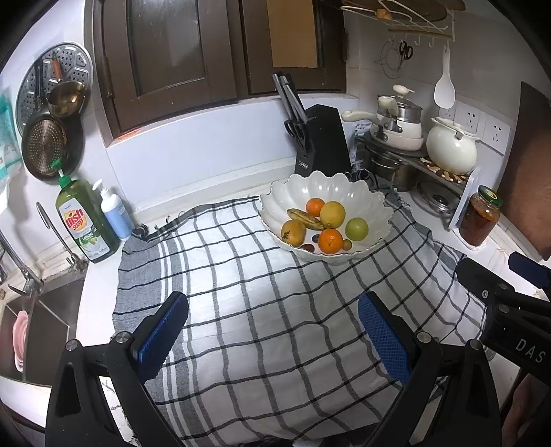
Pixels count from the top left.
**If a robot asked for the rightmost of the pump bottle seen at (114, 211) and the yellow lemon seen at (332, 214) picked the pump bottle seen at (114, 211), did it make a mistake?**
Yes.

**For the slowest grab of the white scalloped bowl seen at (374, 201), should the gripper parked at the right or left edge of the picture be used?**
Left.

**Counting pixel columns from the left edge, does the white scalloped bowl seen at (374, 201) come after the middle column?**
Yes.

